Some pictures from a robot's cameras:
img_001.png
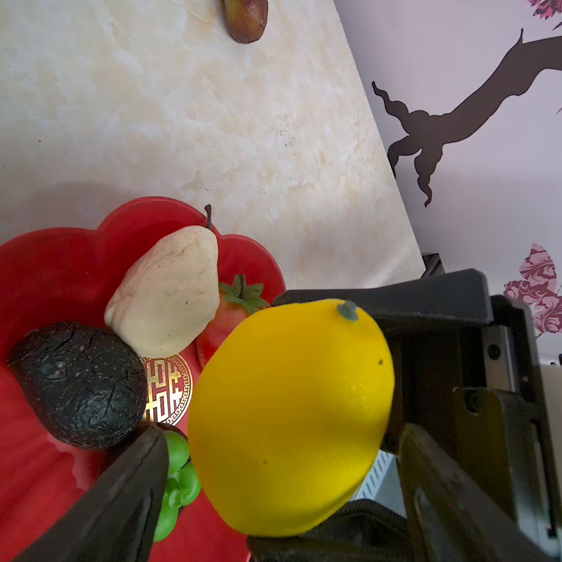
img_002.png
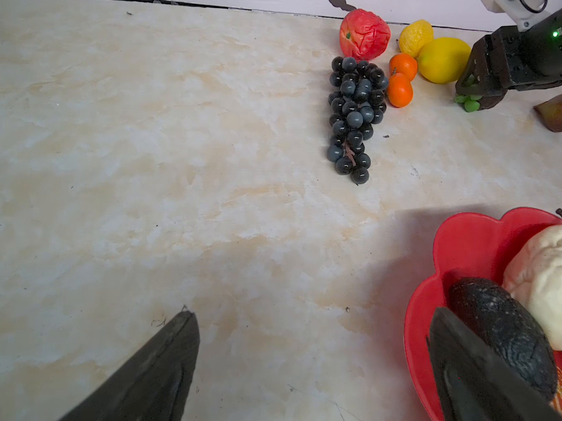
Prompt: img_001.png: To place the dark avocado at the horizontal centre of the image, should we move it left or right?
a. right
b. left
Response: a.

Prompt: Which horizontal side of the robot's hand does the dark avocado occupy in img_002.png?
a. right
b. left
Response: a.

